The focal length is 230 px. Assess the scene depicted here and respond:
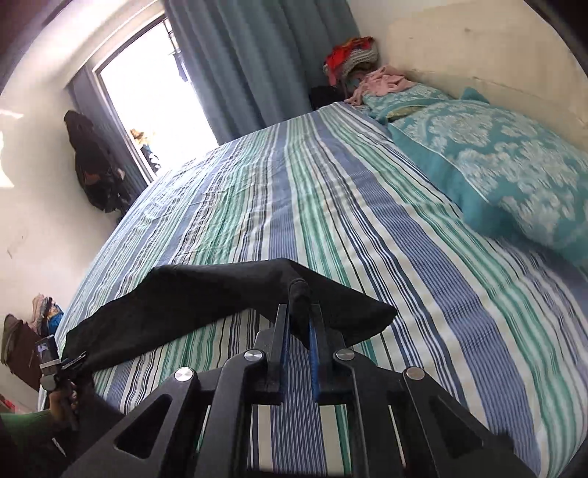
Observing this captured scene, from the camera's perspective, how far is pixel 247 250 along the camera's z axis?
442mm

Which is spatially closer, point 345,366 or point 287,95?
point 345,366

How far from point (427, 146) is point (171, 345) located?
647 mm

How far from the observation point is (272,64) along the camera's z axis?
1495 mm

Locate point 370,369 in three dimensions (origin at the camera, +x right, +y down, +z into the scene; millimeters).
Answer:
(25, 40, 68)

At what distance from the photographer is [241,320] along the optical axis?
1.021ft

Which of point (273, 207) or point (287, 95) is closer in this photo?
point (273, 207)

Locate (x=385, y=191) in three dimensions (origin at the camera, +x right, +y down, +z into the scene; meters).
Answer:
(0.181, -0.126, 0.428)

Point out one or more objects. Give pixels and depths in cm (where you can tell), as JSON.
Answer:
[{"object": "bed", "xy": [368, 221], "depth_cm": 38.3}, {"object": "pants", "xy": [228, 294]}, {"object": "green sleeve", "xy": [26, 428]}]

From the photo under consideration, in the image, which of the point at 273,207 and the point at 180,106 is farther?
the point at 180,106

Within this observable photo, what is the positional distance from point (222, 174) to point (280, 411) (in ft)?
2.930

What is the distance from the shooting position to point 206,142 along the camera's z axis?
260.8cm

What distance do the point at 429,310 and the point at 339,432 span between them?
0.165 metres

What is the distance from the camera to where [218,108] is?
180.3cm

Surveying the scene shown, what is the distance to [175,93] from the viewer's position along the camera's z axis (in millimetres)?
2154

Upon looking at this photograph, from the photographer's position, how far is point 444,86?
589 millimetres

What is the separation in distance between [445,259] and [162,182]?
5.227 ft

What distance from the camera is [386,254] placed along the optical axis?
12.14 inches
